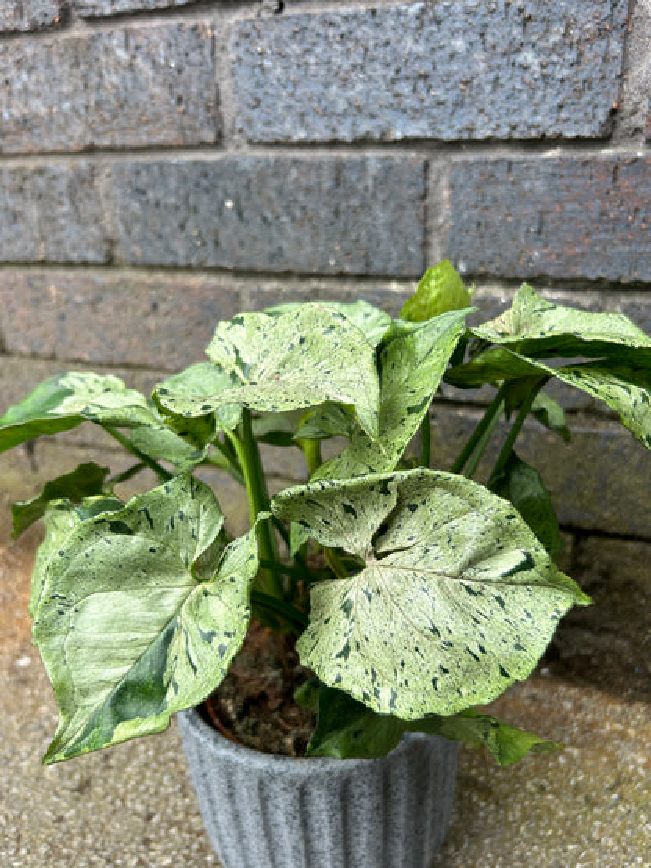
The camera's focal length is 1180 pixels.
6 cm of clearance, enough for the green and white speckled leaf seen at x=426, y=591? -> No
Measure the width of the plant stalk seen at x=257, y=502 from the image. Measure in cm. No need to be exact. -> 1 cm
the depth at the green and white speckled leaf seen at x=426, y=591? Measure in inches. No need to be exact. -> 19 in
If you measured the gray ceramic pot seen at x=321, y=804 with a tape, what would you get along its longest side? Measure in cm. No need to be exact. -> 12 cm
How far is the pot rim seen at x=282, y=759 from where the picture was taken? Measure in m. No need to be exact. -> 0.56 m
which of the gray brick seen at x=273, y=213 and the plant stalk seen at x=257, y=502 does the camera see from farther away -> The gray brick
